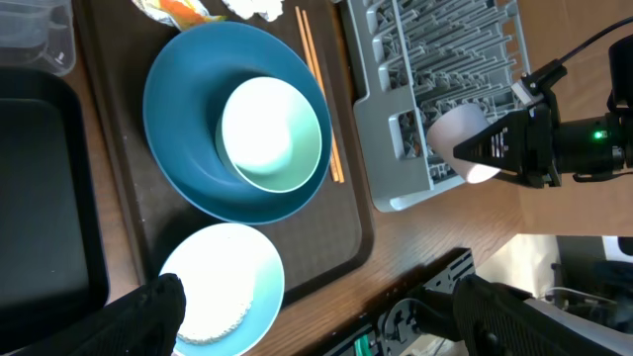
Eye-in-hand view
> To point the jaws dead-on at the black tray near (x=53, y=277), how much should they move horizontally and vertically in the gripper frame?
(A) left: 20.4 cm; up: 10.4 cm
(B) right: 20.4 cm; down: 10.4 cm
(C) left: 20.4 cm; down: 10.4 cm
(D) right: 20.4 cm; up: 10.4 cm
C
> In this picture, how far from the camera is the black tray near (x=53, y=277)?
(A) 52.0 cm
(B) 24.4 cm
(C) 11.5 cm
B
